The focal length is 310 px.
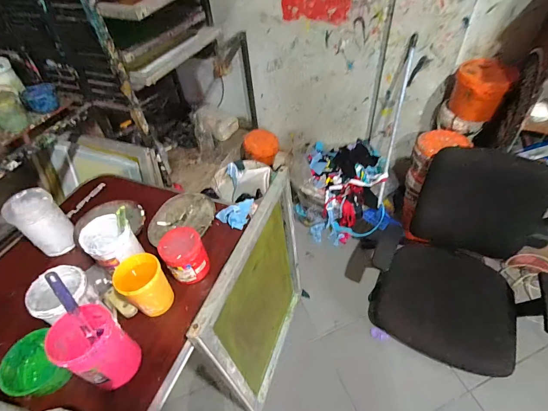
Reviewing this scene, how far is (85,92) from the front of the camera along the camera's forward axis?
129.0 cm

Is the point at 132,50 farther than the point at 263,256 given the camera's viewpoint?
Yes

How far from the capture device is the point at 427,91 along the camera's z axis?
1.59 meters

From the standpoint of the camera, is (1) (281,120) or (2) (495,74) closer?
(2) (495,74)

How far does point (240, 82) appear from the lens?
6.920ft

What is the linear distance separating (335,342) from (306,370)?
0.17m

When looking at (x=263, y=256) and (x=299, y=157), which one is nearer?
(x=263, y=256)

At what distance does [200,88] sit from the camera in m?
2.43

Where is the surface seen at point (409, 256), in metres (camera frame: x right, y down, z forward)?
(0.595, 0.223, 1.351)

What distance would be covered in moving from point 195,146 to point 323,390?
163.5 centimetres

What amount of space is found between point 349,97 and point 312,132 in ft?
1.17

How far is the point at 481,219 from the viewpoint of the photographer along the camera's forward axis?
141.1 cm

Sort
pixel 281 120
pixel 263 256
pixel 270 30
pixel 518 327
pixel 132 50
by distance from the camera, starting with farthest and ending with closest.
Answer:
pixel 281 120 > pixel 270 30 > pixel 518 327 > pixel 132 50 > pixel 263 256

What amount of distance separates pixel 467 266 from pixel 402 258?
0.30 m

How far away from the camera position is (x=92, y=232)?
714 mm

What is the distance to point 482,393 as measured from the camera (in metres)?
1.16

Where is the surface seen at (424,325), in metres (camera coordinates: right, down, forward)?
(0.635, 0.503, 1.294)

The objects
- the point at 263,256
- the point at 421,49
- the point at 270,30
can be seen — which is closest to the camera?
the point at 263,256

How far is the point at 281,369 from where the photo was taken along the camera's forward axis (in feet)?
4.12

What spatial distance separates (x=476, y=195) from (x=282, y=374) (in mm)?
1144

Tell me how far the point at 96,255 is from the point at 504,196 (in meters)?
1.56

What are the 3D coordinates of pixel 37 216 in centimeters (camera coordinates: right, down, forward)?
(-57.6, 2.8, 77.1)

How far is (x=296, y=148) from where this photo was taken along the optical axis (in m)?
2.23
